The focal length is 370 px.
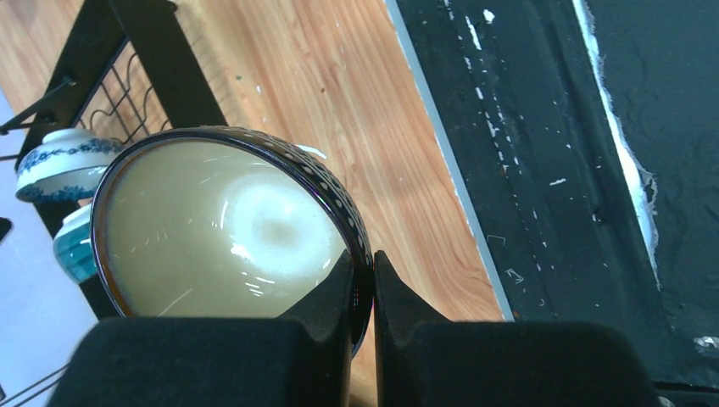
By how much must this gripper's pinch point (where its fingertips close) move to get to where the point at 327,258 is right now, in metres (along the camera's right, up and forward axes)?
(-0.017, -0.005, 0.020)

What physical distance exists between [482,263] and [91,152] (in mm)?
393

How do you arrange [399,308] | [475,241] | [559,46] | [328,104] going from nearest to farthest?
1. [399,308]
2. [559,46]
3. [475,241]
4. [328,104]

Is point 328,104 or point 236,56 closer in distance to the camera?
point 328,104

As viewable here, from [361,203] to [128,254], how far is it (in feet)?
0.587

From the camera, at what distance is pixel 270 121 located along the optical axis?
324 millimetres

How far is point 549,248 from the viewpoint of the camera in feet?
0.771

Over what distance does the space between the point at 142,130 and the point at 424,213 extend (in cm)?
33.0

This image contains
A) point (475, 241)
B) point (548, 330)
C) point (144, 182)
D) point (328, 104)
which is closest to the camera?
point (548, 330)

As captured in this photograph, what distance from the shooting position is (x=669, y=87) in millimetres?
176

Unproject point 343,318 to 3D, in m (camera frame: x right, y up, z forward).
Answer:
(-0.005, -0.024, 0.079)

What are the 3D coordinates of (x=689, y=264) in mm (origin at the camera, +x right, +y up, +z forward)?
(174, -31, 194)

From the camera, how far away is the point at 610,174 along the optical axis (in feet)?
0.661

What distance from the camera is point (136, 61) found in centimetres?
37.0

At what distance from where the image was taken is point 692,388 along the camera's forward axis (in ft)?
0.701

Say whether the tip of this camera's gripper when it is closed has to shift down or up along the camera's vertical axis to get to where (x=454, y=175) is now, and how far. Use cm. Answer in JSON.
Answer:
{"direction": "up", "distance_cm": 4.1}

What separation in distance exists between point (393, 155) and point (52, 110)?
41.1cm

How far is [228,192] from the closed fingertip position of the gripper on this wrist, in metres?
0.068

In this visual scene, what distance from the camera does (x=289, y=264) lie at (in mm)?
178

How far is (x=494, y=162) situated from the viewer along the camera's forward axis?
23.6cm

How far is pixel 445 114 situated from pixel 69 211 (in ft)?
1.931

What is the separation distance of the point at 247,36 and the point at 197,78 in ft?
0.179

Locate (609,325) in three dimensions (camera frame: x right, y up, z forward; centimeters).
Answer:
(15.4, -7.5, 22.9)

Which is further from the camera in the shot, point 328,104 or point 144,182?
point 328,104

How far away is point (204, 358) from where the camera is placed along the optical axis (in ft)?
0.104

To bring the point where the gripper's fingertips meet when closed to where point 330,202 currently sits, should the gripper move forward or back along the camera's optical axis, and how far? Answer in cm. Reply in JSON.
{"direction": "back", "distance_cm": 3.4}

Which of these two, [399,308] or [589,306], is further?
[589,306]
